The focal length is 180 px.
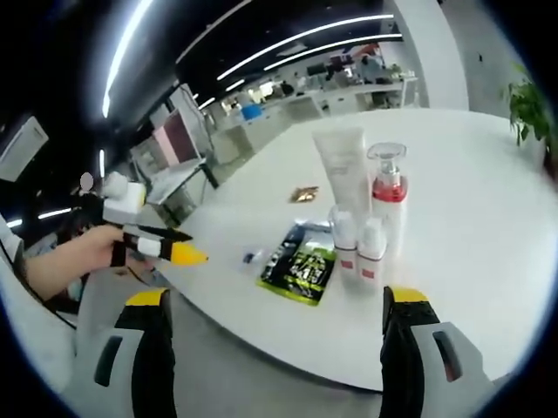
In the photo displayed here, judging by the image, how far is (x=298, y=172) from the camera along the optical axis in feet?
1.847

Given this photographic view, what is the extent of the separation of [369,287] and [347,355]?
9.0 centimetres

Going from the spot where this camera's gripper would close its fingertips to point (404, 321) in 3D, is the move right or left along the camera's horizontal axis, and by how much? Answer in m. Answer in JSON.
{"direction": "right", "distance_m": 0.050}

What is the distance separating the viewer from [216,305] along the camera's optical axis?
28.3 cm

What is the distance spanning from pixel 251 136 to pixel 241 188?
2516mm

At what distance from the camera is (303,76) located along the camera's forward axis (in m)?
3.468

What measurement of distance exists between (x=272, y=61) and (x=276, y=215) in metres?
4.619

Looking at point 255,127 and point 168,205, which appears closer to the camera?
point 168,205

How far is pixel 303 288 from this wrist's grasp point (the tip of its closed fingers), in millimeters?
140

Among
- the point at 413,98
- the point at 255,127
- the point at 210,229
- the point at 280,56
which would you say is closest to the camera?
the point at 210,229

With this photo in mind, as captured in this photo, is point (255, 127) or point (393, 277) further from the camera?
point (255, 127)

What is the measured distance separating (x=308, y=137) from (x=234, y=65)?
4238 millimetres

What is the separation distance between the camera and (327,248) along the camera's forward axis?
0.951ft

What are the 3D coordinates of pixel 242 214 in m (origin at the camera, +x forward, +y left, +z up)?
(0.492, 0.092, -0.017)

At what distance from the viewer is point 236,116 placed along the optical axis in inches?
118.84

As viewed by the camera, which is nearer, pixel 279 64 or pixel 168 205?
pixel 168 205

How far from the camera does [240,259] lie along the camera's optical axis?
0.357 meters

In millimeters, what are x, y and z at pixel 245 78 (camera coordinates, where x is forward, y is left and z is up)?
(3675, 772, 3200)

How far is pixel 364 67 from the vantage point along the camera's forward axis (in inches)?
107.26

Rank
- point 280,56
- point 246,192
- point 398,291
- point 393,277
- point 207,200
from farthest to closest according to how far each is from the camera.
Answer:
point 280,56 > point 207,200 > point 246,192 > point 393,277 > point 398,291

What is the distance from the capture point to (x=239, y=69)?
3508 mm

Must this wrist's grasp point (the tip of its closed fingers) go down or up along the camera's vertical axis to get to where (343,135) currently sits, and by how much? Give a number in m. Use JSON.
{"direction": "up", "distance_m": 0.130}

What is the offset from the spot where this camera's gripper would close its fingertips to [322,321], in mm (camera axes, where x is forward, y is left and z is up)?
(74, -48, -93)

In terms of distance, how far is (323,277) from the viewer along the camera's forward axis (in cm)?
25.1

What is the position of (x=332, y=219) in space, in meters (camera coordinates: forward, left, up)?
(0.177, -0.056, -0.011)

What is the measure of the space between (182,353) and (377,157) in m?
0.418

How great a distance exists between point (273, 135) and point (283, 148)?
2000mm
